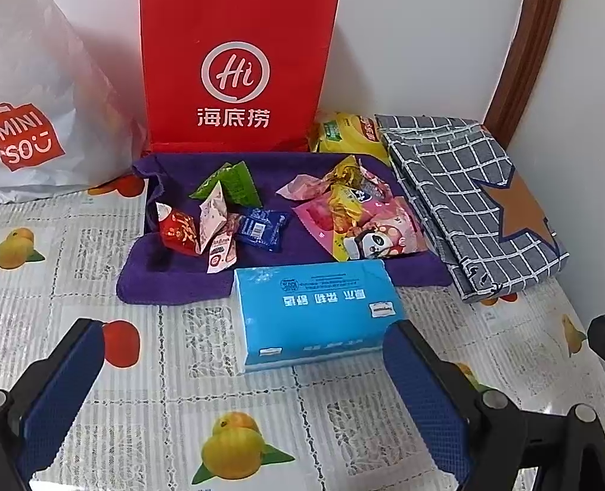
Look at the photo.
Q: Seen from the camera, which is farther off, the surface at (164, 280) or the surface at (262, 135)?
(a) the surface at (164, 280) (b) the surface at (262, 135)
A: b
Q: Seen from the camera, which is farther off, the surface at (285, 36) or the surface at (355, 315)?
(a) the surface at (285, 36) (b) the surface at (355, 315)
A: a
Q: From this vantage point, how far off is the surface at (107, 314)?
(a) 331 mm (b) 213 mm
A: a
Q: How far from the camera would you say the surface at (212, 261) is?
(a) 176 mm (b) 769 mm (c) 368 mm
A: c
Q: The surface at (158, 61) is how far from the camera?
(a) 234 mm (b) 366 mm (c) 572 mm (d) 895 mm
A: b
Q: What's the length of the vector from the surface at (355, 315) to the surface at (158, 61)?
(a) 91 mm (b) 225 mm (c) 353 mm (d) 143 mm
A: c
Q: Give an estimate of the distance between the surface at (285, 36) and the surface at (164, 280).
(a) 197 mm (b) 80 mm (c) 308 mm (d) 126 mm
A: c
